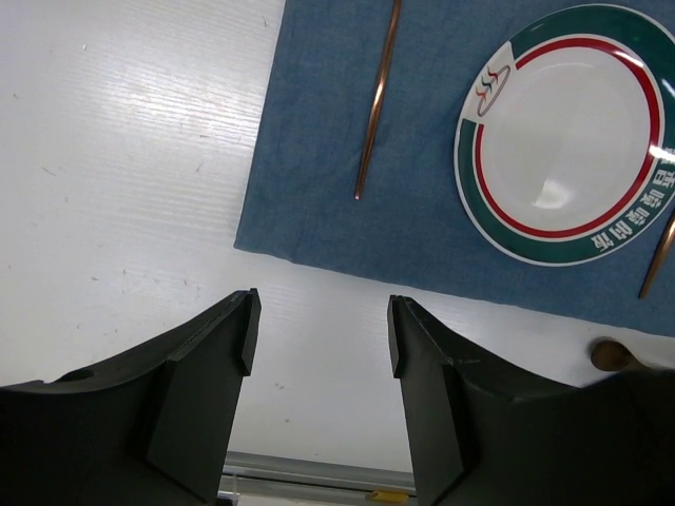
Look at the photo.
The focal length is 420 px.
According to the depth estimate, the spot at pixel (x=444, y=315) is 386 millimeters from the camera.
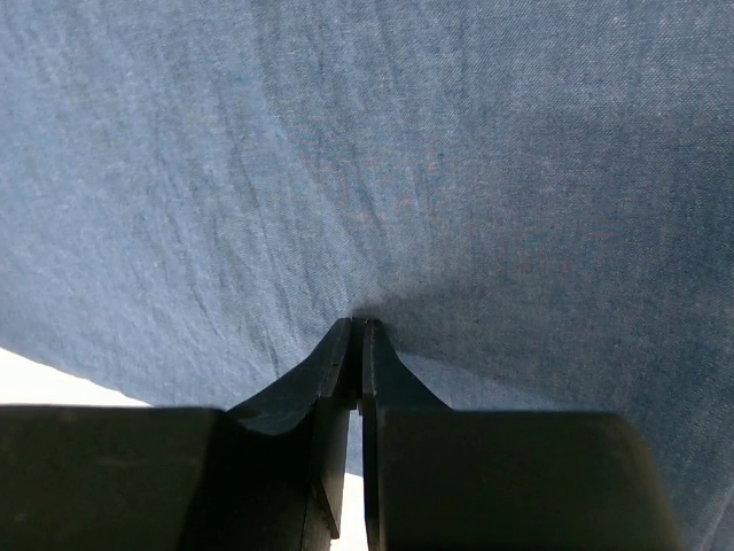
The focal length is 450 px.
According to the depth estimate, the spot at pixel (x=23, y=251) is 210 millimeters from the camera.
